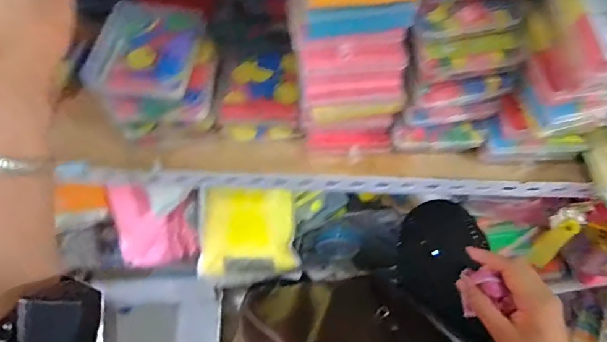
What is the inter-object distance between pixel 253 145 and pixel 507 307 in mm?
296

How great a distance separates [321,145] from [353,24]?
15.5 centimetres

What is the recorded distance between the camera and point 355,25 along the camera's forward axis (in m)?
0.34

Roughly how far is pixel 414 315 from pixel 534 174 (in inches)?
8.02

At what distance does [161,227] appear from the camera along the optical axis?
73.0 cm

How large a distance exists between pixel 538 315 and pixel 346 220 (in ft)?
1.03

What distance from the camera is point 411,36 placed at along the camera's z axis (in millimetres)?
354

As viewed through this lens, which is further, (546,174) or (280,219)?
(280,219)

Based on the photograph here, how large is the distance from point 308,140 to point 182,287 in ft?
1.88

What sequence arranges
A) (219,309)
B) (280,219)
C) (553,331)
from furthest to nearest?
(219,309) → (280,219) → (553,331)

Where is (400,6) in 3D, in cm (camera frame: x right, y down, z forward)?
(7.3, -12.1, 32.7)

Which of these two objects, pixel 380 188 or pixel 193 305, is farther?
pixel 193 305

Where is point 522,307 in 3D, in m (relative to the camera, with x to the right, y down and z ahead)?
(0.204, 0.127, 0.405)

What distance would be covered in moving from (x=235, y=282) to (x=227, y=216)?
0.351 feet

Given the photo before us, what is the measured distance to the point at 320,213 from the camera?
2.200 feet

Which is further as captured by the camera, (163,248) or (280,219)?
(163,248)

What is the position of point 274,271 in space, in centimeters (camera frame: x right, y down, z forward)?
(-4.0, 14.2, 64.6)

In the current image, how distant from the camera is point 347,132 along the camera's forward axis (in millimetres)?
453

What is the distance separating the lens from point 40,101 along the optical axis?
25.4cm

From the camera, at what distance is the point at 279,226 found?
0.63m

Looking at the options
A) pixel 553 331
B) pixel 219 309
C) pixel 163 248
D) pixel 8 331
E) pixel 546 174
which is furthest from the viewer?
pixel 219 309

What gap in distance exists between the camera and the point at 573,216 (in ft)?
1.54

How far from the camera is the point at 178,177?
1.508 ft
